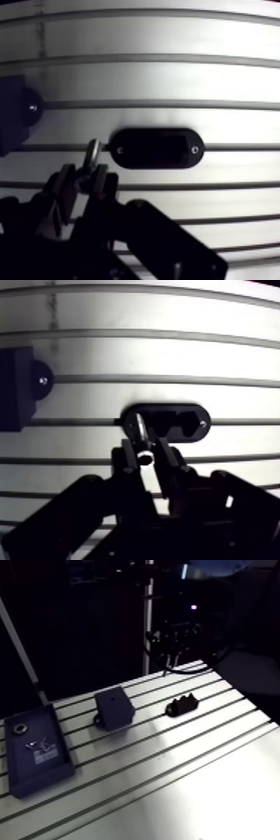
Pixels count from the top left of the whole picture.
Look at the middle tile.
[request] Estimate the camera's range to the low flange at pixel (43, 378). Answer in a sentence.
[reply] It's roughly 28.9 cm from the lens.
[request] depth of the black oval holder at pixel (174, 423)
Tell me briefly.
[reply] Approximately 30.0 cm.
[request] depth from camera for the point at (203, 368)
Tell me briefly.
[reply] 32.0 cm or so.
[request] how far away is the point at (242, 441) from the camera in this shot
Answer in a sentence.
[reply] That's 35.6 cm.
